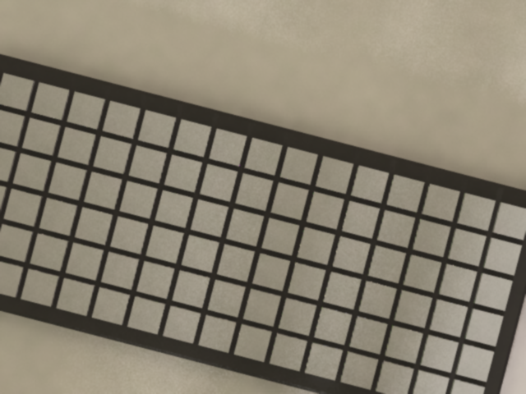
Looking through the camera, the keyboard at (251, 242) is about 594 mm away.
The camera sees the spot at pixel (117, 91) at a depth of 597 mm.
The camera sees the spot at pixel (472, 145) at a depth of 611 mm.
Measured from the camera, the spot at pixel (391, 324) is 597 mm away.
